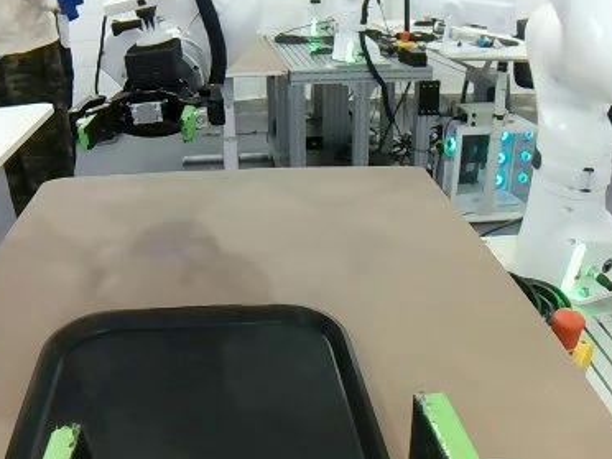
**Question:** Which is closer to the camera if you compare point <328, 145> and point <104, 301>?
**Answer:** Point <104, 301>

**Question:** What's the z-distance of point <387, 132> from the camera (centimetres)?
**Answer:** 265.7 centimetres

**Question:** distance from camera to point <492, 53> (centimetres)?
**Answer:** 230.8 centimetres

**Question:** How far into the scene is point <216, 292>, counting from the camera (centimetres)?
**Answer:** 59.5 centimetres

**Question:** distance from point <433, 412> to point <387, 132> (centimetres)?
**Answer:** 259.9 centimetres

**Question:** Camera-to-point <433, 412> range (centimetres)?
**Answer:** 12.5 centimetres

